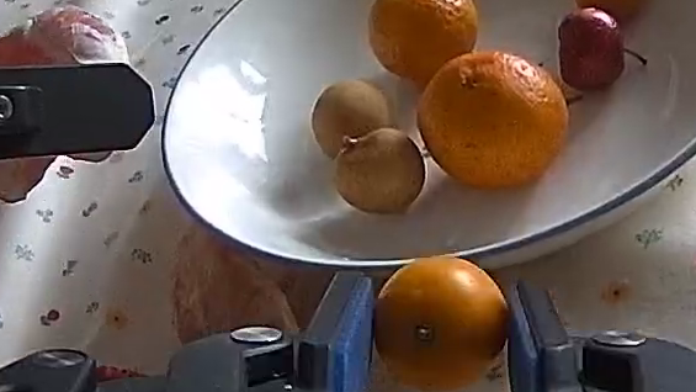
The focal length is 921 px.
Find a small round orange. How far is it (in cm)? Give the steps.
Location: (440, 325)
Opposite edges: (441, 257), (441, 391)
Apparent span = 391 − 257 = 134 px
Real span ≈ 1.9 cm
Distance = focal length × real span ÷ apparent span = 921 × 1.9 ÷ 134 = 13.1 cm
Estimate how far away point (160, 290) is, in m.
0.293
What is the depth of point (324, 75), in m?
0.353
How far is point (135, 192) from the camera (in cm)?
34.7
